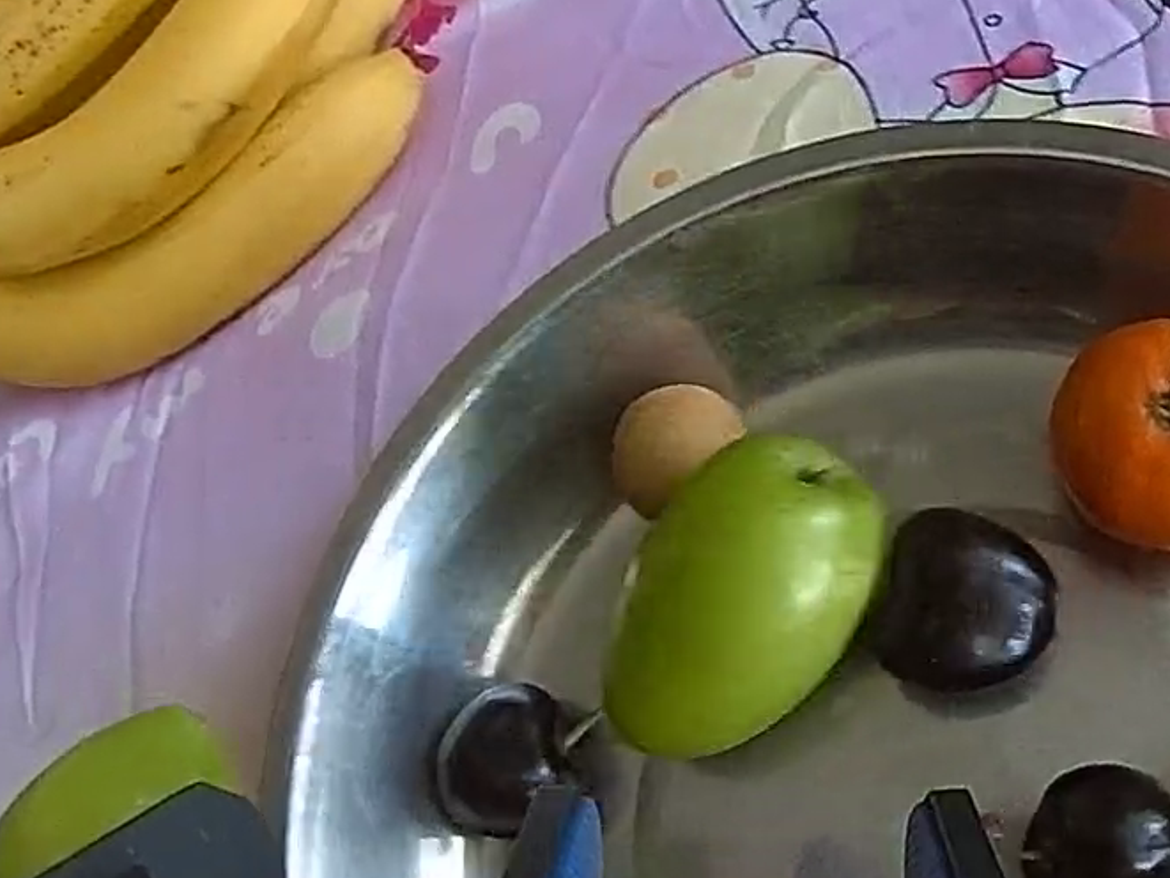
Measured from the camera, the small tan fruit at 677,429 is 19 centimeters away.
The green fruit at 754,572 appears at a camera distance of 17 centimeters.
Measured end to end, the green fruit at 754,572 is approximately 6 centimeters.
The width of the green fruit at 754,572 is 4 centimeters.
